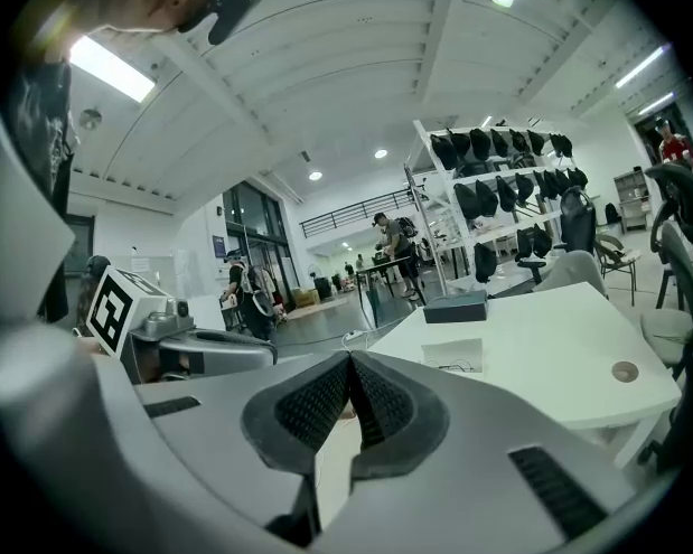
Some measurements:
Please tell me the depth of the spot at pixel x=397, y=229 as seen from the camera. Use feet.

About 9 feet.

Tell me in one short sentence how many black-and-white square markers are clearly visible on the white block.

One black-and-white square marker is clearly visible on the white block.

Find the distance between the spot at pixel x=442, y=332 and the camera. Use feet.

About 2 feet.

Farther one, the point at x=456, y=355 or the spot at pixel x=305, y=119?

The spot at pixel x=305, y=119.

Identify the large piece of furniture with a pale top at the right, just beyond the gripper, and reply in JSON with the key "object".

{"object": "white table"}

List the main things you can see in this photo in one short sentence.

I can see a gripper, a white table, chairs, a tall rack holding black items, people, a railing and ceiling lights.

